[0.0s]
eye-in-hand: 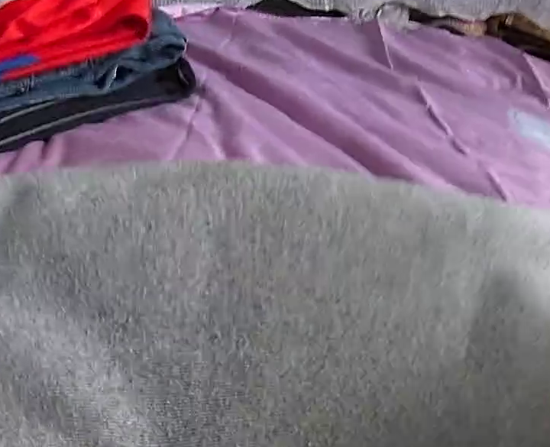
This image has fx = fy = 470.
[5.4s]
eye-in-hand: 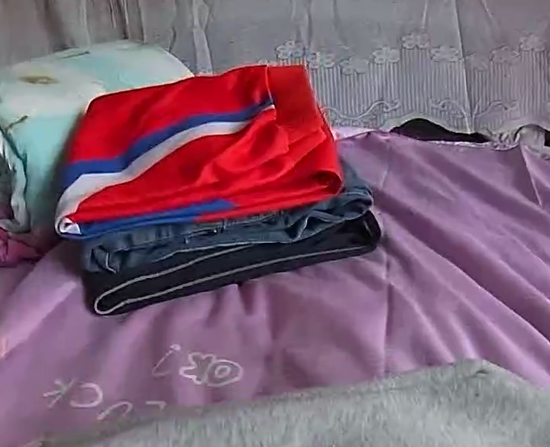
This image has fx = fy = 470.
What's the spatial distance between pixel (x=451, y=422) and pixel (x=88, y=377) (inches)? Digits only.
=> 8.5
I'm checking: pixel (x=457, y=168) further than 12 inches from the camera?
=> yes
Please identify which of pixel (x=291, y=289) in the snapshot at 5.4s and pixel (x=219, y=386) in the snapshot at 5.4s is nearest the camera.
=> pixel (x=219, y=386) in the snapshot at 5.4s
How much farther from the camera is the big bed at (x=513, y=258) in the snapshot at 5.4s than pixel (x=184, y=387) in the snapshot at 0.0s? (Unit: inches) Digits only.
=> 11.5
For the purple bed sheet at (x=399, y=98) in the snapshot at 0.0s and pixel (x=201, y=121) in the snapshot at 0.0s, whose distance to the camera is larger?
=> purple bed sheet at (x=399, y=98) in the snapshot at 0.0s
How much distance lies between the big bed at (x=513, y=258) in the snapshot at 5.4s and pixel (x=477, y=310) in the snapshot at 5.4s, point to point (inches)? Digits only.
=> 4.9
